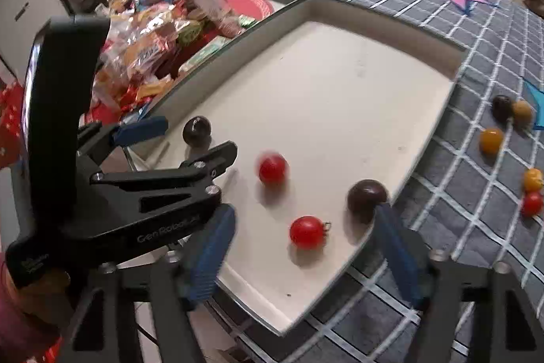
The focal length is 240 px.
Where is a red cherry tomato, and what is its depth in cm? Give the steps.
Location: (306, 229)
Opposite edges: (289, 232), (325, 232)
Size in pixels = 325 - 289 = 36 px
True size ≈ 2.2 cm
Distance = focal length · true size / size in pixels = 240 · 2.2 / 36 = 14.7 cm
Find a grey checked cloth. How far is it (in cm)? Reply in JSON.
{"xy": [462, 203], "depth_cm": 15.5}
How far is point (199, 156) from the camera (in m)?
0.142
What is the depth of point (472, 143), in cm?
17.9
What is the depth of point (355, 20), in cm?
26.4
